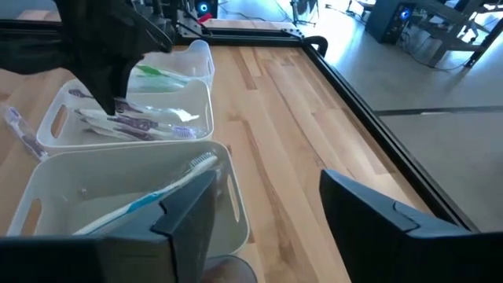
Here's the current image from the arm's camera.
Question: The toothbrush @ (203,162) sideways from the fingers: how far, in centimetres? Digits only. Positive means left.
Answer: 6.4

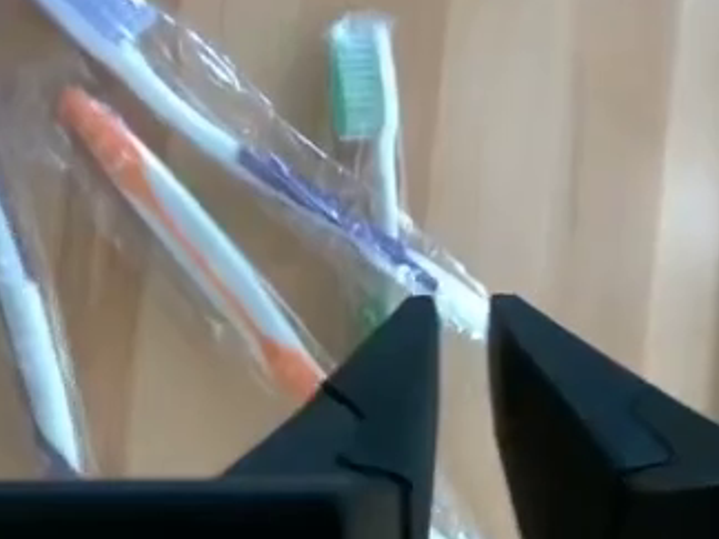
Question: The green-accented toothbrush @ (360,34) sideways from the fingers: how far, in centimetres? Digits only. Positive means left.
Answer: 2.4

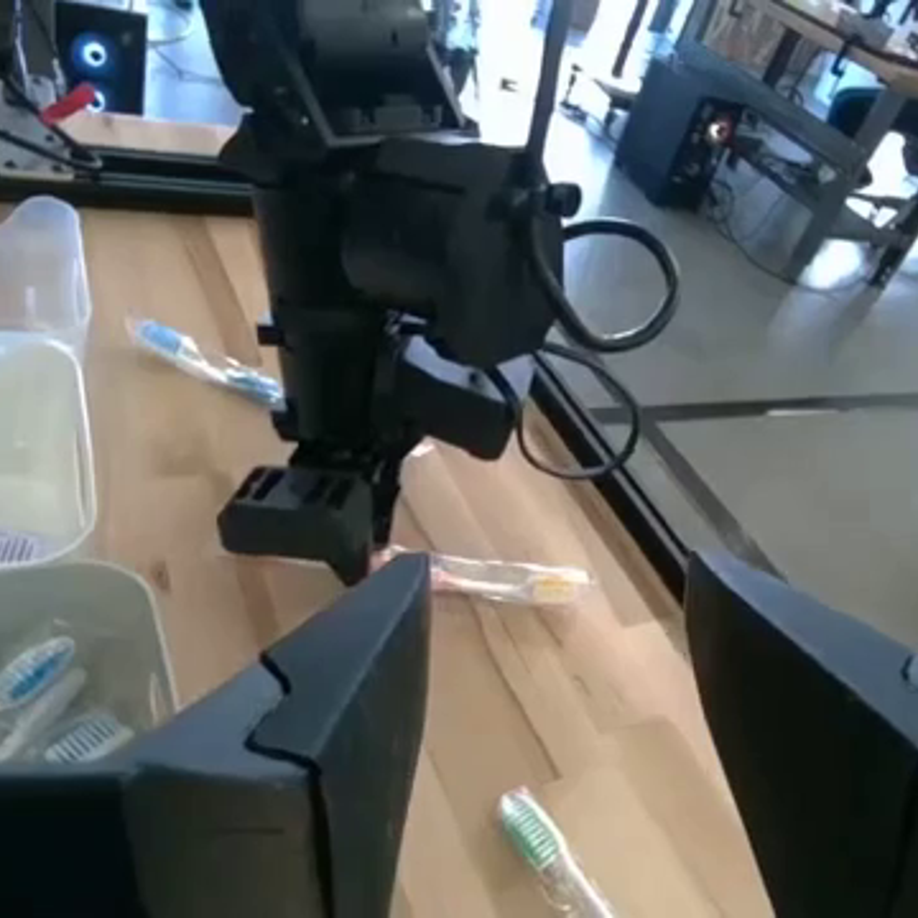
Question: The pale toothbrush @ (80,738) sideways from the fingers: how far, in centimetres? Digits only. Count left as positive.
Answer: 16.3

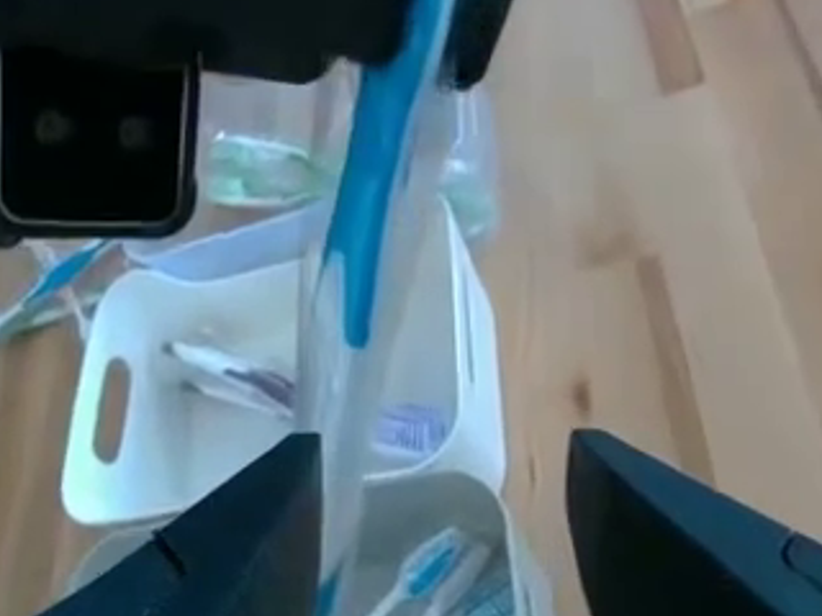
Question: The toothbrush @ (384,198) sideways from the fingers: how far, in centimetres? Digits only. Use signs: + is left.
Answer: 1.1

